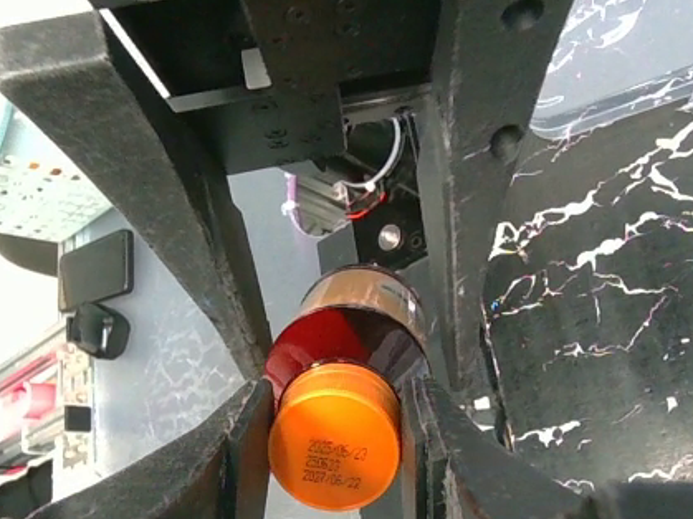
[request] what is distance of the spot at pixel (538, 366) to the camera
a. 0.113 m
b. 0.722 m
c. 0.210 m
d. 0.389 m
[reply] d.
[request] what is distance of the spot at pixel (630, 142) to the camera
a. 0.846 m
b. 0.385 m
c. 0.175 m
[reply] b.
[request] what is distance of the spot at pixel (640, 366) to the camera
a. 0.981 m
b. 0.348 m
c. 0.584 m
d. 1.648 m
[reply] b.
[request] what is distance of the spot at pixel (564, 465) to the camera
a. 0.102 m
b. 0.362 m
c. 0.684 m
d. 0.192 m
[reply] b.
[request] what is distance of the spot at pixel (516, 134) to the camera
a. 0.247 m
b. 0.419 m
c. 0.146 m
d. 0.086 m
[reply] c.
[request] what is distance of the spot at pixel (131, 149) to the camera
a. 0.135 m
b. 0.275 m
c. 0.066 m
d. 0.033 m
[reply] a.
